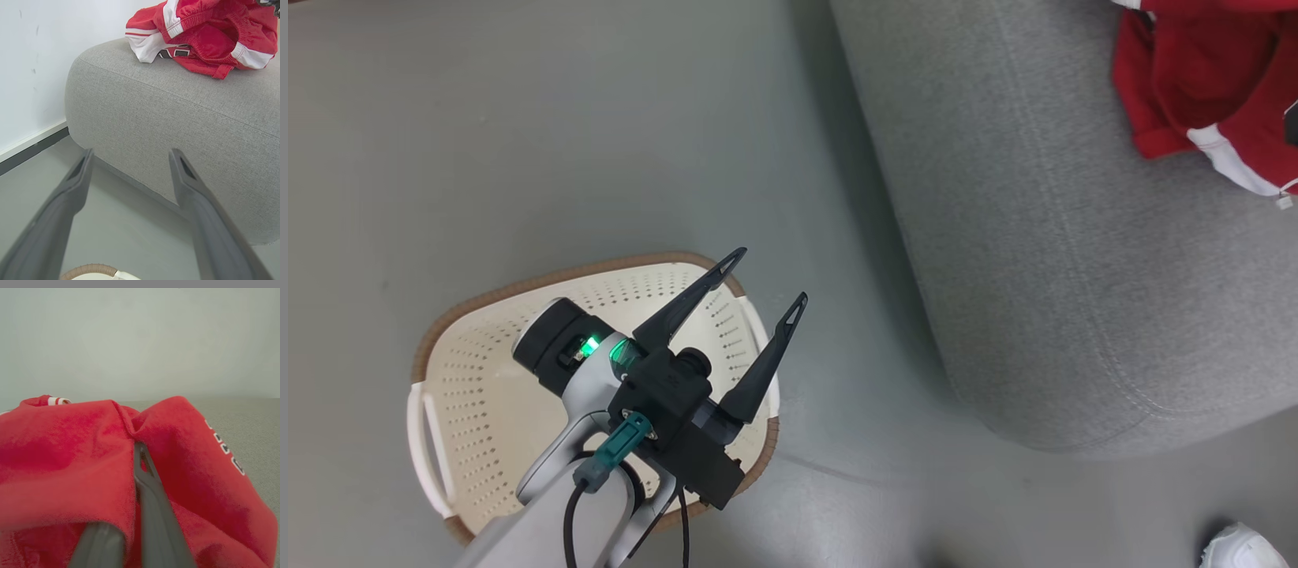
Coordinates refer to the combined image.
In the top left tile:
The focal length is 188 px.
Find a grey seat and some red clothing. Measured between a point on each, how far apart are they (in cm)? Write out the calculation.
Grey seat: at (211, 128), depth ≈ 30.0 cm
Red clothing: at (204, 35), depth ≈ 32.0 cm
Gap in the image plane ≈ 16.3 cm
Depth gap = 32.0 − 30.0 = 2.0 cm
Distance = √(gap in the image plane² + depth gap²) = √(16.3² + 2.0²) = 16.4 cm
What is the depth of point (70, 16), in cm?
49.9
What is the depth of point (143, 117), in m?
0.35
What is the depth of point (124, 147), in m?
0.40
